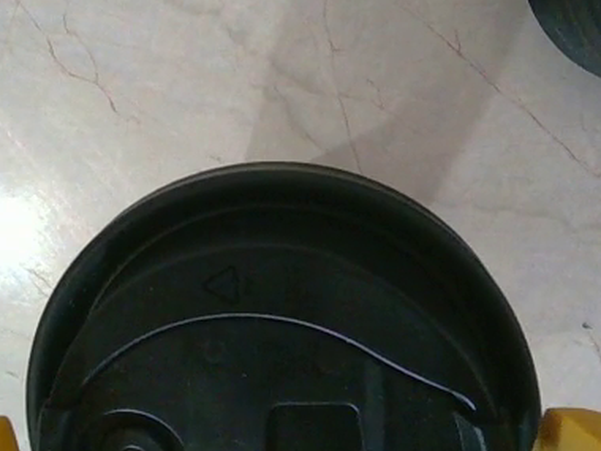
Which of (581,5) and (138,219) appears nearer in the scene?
(138,219)

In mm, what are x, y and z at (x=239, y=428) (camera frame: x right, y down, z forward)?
(-9, 29, 89)

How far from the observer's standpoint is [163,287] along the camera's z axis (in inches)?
3.52

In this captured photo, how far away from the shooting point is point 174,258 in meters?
0.091

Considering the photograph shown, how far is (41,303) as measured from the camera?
0.726 ft

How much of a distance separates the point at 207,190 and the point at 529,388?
0.197 ft

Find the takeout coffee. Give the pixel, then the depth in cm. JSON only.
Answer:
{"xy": [275, 371], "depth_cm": 8.8}

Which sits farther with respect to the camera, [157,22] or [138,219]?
[157,22]

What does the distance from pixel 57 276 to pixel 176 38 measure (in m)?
0.094

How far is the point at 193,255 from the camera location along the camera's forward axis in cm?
9.0

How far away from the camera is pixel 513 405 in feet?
0.332

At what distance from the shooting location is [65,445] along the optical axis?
9.0 cm

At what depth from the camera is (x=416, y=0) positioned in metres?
0.197

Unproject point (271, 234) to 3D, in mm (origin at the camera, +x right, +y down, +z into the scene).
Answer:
(-4, 1, 92)

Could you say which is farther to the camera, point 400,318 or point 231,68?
point 231,68

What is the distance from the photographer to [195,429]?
89 millimetres

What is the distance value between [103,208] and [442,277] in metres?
0.147

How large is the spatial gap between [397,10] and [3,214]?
152mm
